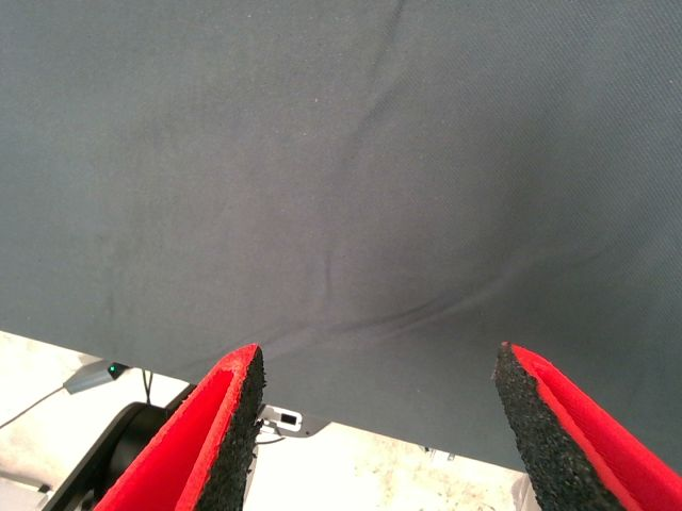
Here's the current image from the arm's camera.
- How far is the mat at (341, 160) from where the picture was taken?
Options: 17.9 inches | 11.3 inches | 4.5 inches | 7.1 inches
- 7.1 inches
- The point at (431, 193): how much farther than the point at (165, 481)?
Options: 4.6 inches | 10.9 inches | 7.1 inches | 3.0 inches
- 4.6 inches
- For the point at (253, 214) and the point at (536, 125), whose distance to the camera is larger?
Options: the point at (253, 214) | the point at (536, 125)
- the point at (253, 214)
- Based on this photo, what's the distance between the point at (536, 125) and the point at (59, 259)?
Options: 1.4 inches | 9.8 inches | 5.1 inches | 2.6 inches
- 9.8 inches
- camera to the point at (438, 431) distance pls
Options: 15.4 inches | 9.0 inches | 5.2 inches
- 9.0 inches
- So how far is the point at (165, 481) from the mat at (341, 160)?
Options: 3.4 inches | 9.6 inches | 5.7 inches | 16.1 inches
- 5.7 inches
